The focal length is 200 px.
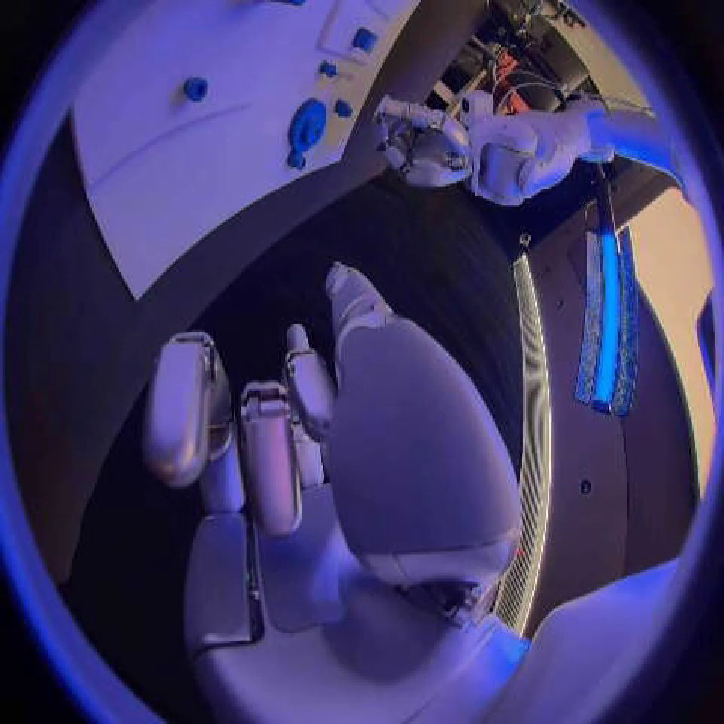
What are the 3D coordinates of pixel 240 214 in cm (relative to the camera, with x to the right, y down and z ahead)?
(-15.0, -15.2, 21.3)

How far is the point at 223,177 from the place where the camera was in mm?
148

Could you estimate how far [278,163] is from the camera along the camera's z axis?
205mm

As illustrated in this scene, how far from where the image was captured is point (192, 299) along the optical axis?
0.22 metres

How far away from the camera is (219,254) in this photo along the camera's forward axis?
0.732ft

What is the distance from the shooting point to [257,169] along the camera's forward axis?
183 mm

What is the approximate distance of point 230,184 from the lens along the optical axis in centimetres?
16.3

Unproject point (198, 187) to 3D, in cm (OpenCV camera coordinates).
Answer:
(-14.6, -12.9, 12.8)

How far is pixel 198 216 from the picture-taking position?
150 mm

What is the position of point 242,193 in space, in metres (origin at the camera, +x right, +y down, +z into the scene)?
(-0.136, -0.160, 0.189)

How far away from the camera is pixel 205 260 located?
204 mm

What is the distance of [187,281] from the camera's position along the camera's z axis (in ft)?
0.63
